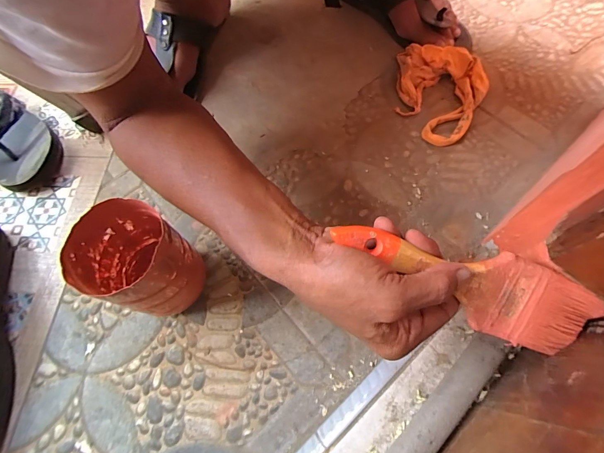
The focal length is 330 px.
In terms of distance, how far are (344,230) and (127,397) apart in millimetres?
297

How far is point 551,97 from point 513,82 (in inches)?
2.24

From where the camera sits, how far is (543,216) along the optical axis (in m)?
0.286

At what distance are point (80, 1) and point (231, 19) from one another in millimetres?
436

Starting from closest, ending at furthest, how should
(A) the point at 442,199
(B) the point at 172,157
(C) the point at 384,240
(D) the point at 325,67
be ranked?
(C) the point at 384,240 → (B) the point at 172,157 → (A) the point at 442,199 → (D) the point at 325,67

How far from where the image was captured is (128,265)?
1.207 ft

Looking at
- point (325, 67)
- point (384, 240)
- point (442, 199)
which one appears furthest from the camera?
point (325, 67)

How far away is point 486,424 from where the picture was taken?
0.858 ft

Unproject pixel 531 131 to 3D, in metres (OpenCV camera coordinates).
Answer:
(0.322, -0.133, 0.453)

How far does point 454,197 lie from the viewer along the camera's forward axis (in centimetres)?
42.2

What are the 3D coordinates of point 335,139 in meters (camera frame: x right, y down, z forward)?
(0.048, -0.123, 0.463)

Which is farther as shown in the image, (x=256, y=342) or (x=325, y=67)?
(x=325, y=67)

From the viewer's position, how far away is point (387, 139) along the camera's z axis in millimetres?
461

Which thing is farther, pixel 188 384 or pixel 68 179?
pixel 68 179

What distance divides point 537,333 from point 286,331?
0.755ft

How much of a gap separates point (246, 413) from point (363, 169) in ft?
1.040

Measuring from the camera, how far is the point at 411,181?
43.2cm

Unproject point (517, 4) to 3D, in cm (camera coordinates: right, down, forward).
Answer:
(37.7, -38.9, 56.1)

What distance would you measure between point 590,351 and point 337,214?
26.5cm

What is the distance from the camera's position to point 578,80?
0.483 metres

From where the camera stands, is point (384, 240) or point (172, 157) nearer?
point (384, 240)

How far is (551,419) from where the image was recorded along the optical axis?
21.0cm

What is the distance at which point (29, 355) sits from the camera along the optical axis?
36.8cm
